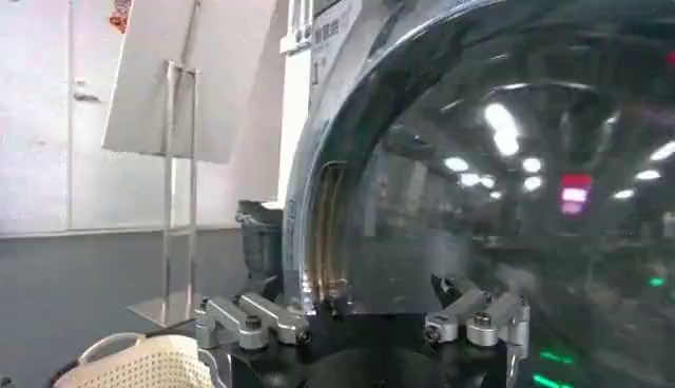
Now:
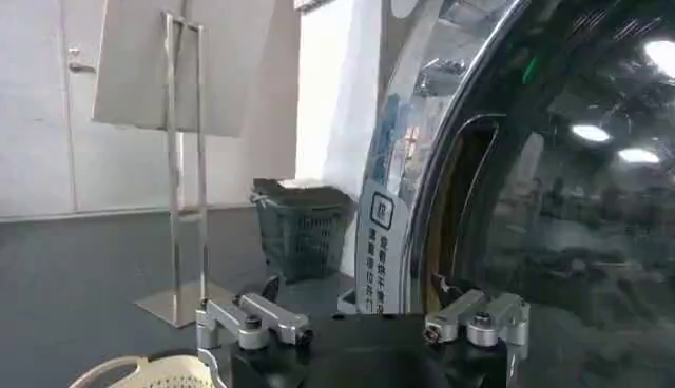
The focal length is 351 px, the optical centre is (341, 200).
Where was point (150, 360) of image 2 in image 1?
[148, 336]
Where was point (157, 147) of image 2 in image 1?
[154, 171]
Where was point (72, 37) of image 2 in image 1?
[79, 70]
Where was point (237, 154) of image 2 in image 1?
[227, 178]
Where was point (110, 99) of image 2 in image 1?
[118, 131]
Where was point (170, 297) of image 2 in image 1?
[159, 304]
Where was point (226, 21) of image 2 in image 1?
[219, 66]
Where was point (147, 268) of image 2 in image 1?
[138, 280]
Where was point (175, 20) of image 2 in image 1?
[176, 66]
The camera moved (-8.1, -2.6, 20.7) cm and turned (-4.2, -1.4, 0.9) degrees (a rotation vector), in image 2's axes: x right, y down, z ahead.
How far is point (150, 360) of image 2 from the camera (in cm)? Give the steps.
Same point in image 1: (148, 336)
Lens distortion: small
Without the rotation = (148, 336) rotated by (4.2, 1.4, -0.9) degrees = (166, 308)
Disparity in y = 308 - 360 = -52 px
Pixels from centre = 308 - 200 = 108 px
Depth = (focal length * move down - pixels from centre * move ahead) / disparity = (351 * (-2.6) - 108 * 20.7) / (-52) = (-912.6 - 2235.6) / (-52) = -3148.2 / (-52) = 60.5 cm
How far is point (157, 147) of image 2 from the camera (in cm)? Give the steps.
Same point in image 1: (154, 171)
Lens distortion: small
Without the rotation = (154, 171) rotated by (4.2, 1.4, -0.9) degrees = (163, 148)
Disparity in x = 163 - 157 = 6 px, too small to triangulate
Estimated depth: about 299.9 cm
